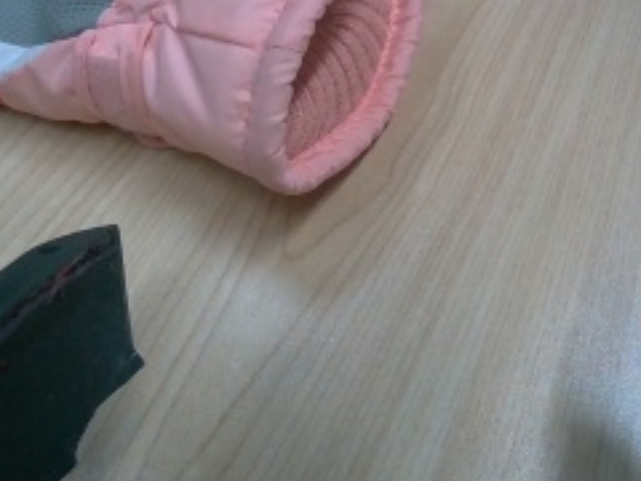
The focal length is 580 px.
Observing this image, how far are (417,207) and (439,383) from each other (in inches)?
1.77

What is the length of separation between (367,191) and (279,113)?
36 millimetres

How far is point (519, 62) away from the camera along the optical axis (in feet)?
0.55

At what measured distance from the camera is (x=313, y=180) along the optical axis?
0.13 m

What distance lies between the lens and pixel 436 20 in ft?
0.60

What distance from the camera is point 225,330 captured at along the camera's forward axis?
0.419ft

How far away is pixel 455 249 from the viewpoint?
0.436 feet

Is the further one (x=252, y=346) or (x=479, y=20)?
(x=479, y=20)

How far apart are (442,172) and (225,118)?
0.06m

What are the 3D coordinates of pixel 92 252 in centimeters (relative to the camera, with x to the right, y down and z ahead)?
(-3.1, 0.2, 8.1)

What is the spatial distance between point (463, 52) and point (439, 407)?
110 mm

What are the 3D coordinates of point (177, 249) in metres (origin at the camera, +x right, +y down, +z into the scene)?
(-0.034, 0.002, 0.142)

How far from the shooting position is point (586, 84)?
16.0 centimetres

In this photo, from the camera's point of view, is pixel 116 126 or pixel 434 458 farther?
pixel 116 126

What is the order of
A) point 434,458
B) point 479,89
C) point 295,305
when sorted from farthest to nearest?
point 479,89 → point 295,305 → point 434,458

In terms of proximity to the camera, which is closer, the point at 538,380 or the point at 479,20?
the point at 538,380

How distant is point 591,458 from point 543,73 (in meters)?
0.11

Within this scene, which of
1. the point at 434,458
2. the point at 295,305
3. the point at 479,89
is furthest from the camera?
the point at 479,89

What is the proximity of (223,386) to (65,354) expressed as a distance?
50mm

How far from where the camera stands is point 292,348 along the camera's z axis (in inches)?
4.86

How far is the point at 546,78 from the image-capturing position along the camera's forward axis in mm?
163

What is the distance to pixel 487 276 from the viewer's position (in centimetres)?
12.8

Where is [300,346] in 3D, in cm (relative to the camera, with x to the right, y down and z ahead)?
(-0.4, 2.2, 12.3)
